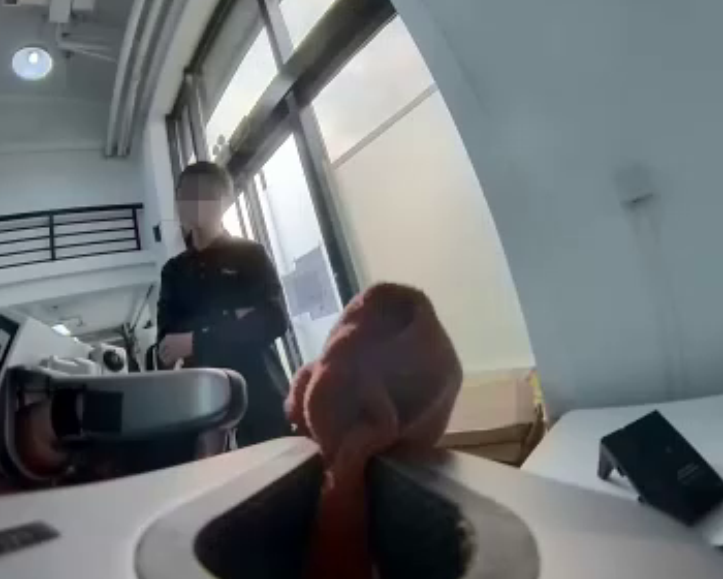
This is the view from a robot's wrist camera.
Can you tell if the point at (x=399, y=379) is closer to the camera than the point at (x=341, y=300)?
yes

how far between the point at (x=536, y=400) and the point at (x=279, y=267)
about 1752 millimeters

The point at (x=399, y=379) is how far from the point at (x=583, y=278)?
about 791 millimeters

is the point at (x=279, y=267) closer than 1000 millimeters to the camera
no

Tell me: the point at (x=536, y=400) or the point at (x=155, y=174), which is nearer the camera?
the point at (x=536, y=400)

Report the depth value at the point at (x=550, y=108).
about 650 millimeters

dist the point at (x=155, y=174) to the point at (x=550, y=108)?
about 4047 millimeters

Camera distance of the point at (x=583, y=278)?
about 683 millimeters

